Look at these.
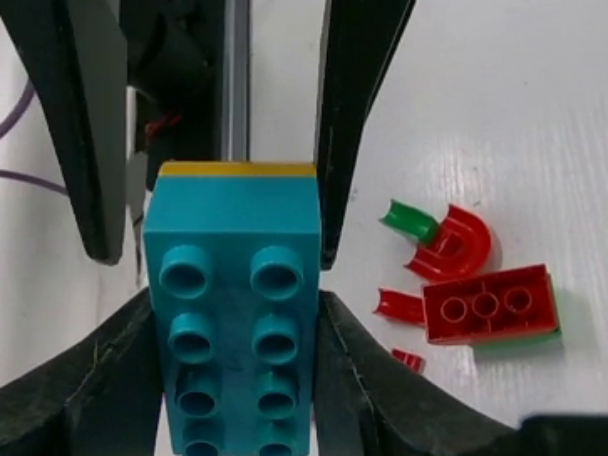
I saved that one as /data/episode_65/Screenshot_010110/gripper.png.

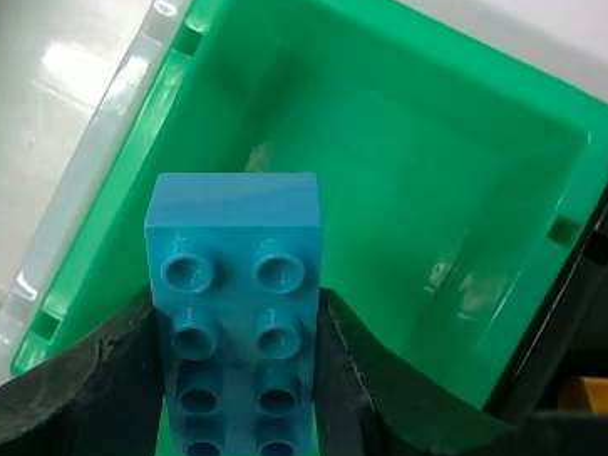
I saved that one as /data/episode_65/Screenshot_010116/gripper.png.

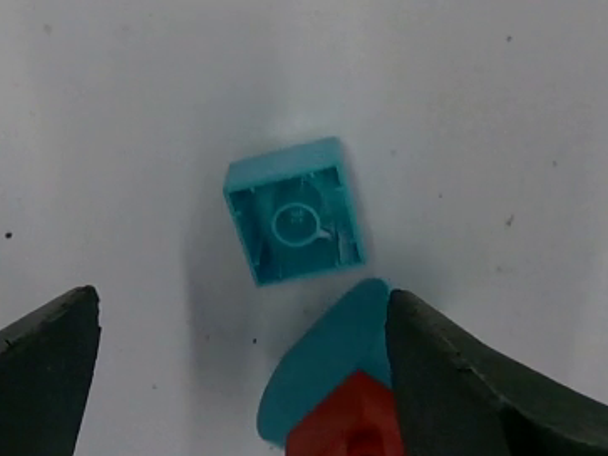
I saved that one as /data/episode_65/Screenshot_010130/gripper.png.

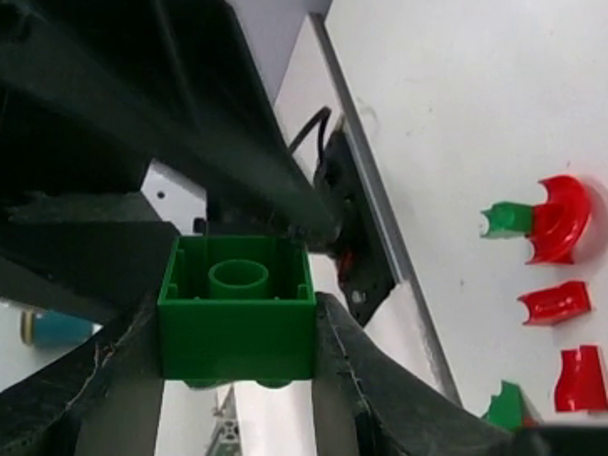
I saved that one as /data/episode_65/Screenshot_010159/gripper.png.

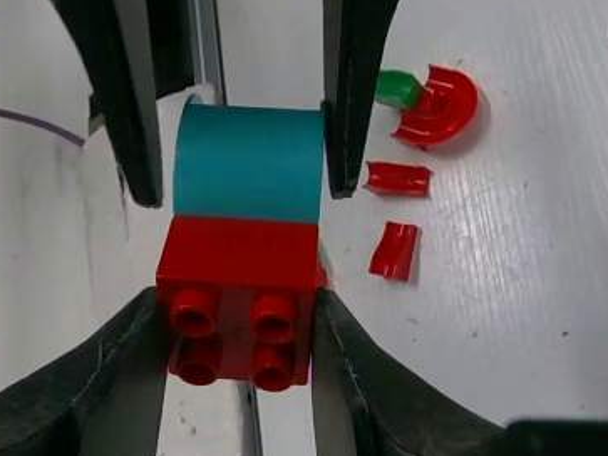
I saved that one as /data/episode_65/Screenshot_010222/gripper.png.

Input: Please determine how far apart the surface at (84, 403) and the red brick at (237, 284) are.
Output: distance from the surface at (84, 403) to the red brick at (237, 284) is roughly 4.9 cm
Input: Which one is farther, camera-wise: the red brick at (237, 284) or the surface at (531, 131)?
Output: Between the red brick at (237, 284) and the surface at (531, 131), the more distant from the lens is the surface at (531, 131).
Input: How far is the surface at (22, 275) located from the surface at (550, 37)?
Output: The distance from the surface at (22, 275) to the surface at (550, 37) is 46.1 cm.
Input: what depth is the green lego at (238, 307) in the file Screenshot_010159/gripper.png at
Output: The z-distance from the camera to the green lego at (238, 307) in the file Screenshot_010159/gripper.png is 13.0 cm.
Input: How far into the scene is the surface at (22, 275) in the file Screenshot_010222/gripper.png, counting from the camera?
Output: The surface at (22, 275) in the file Screenshot_010222/gripper.png is at a depth of 57.2 cm.
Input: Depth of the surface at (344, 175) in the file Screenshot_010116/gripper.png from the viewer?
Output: In camera coordinates, the surface at (344, 175) in the file Screenshot_010116/gripper.png has a depth of 25.3 cm.
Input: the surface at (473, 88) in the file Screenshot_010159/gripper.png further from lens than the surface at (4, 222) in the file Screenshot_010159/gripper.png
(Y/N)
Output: Y
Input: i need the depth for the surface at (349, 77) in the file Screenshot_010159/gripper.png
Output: The distance between the lens and the surface at (349, 77) in the file Screenshot_010159/gripper.png is 66.9 cm.
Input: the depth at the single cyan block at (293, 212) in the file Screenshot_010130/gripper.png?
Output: The depth of the single cyan block at (293, 212) in the file Screenshot_010130/gripper.png is 17.8 cm.
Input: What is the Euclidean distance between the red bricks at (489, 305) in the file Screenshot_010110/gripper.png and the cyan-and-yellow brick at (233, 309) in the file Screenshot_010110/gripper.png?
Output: The Euclidean distance from the red bricks at (489, 305) in the file Screenshot_010110/gripper.png to the cyan-and-yellow brick at (233, 309) in the file Screenshot_010110/gripper.png measures 24.3 cm.
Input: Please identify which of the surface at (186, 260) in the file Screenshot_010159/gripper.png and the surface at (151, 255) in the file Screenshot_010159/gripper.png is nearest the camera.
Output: Between the surface at (186, 260) in the file Screenshot_010159/gripper.png and the surface at (151, 255) in the file Screenshot_010159/gripper.png, the lens is nearest to the surface at (186, 260) in the file Screenshot_010159/gripper.png.
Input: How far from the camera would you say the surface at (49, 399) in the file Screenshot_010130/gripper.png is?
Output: The surface at (49, 399) in the file Screenshot_010130/gripper.png has a depth from the camera of 11.5 cm.
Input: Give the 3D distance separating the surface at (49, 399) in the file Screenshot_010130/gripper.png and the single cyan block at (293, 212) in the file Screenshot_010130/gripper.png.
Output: Going straight from the surface at (49, 399) in the file Screenshot_010130/gripper.png to the single cyan block at (293, 212) in the file Screenshot_010130/gripper.png covers 8.4 cm.
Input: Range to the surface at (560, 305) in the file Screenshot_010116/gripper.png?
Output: The depth of the surface at (560, 305) in the file Screenshot_010116/gripper.png is 17.3 cm.
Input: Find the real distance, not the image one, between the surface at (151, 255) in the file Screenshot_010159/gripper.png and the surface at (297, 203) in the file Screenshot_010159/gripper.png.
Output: Going straight from the surface at (151, 255) in the file Screenshot_010159/gripper.png to the surface at (297, 203) in the file Screenshot_010159/gripper.png covers 6.0 cm.
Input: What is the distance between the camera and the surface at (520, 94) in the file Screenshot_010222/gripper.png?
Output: The range from the camera to the surface at (520, 94) in the file Screenshot_010222/gripper.png is 35.8 cm.
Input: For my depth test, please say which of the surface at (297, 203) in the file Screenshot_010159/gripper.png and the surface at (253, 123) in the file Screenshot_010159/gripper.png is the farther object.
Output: Depth comparison of the surface at (297, 203) in the file Screenshot_010159/gripper.png and the surface at (253, 123) in the file Screenshot_010159/gripper.png: the farther is the surface at (253, 123) in the file Screenshot_010159/gripper.png.
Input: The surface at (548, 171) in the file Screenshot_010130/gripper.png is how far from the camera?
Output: The distance between the camera and the surface at (548, 171) in the file Screenshot_010130/gripper.png comes out to 19.3 cm.
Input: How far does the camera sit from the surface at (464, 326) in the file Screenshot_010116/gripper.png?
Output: The surface at (464, 326) in the file Screenshot_010116/gripper.png lies at roughly 19.9 cm from the camera.
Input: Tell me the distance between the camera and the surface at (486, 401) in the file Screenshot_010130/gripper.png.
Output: The distance between the camera and the surface at (486, 401) in the file Screenshot_010130/gripper.png comes out to 8.5 cm.
